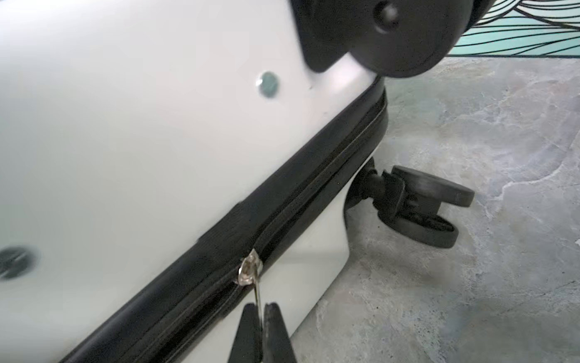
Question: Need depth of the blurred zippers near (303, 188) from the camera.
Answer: 5.2 inches.

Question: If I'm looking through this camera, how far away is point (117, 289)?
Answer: 3.5 inches.

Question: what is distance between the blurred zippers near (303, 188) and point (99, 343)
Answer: 3.7 inches.

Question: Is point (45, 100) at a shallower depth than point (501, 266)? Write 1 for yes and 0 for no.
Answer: 1

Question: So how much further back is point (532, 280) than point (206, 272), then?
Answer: 4.6 inches.

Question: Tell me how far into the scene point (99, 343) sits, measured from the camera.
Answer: 3.5 inches.

